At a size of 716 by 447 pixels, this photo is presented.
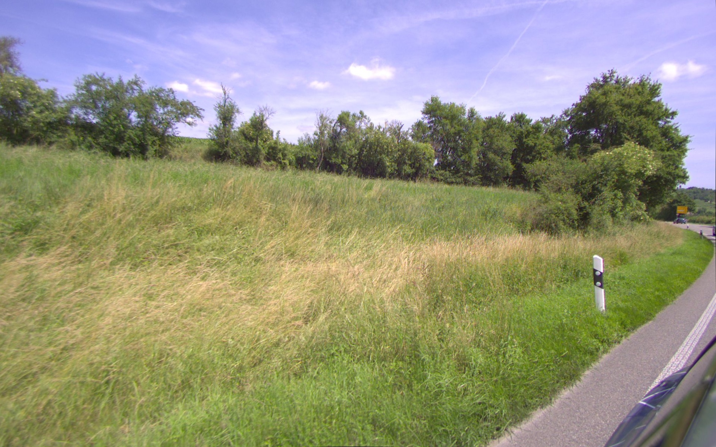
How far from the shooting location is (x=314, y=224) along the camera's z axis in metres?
9.64

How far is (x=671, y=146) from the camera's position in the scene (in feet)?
115

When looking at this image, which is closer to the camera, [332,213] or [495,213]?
[332,213]

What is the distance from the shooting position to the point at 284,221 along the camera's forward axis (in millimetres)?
8964

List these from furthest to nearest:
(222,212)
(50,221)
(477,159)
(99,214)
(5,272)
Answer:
(477,159) → (222,212) → (99,214) → (50,221) → (5,272)

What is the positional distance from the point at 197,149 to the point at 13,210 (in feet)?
75.3

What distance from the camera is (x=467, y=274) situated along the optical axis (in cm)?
689

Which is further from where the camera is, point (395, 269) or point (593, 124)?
point (593, 124)

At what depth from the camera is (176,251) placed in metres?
6.89

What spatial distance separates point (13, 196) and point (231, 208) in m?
3.93

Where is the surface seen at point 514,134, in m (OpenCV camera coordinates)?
(22.09, -11.19, 50.73)

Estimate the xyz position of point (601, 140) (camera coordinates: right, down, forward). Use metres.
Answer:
(23.14, -7.03, 34.50)

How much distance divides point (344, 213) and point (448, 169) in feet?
114

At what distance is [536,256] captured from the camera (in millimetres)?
9043

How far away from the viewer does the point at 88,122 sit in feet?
75.6

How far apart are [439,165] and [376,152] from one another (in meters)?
13.0

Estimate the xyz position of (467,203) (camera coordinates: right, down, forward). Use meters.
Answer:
(4.82, -0.65, 15.66)

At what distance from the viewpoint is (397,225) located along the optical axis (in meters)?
11.2

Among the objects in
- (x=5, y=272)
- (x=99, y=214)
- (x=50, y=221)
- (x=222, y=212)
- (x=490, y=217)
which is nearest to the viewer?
(x=5, y=272)

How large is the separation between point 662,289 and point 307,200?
8383 millimetres

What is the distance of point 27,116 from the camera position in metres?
20.1

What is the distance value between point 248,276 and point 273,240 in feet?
6.51
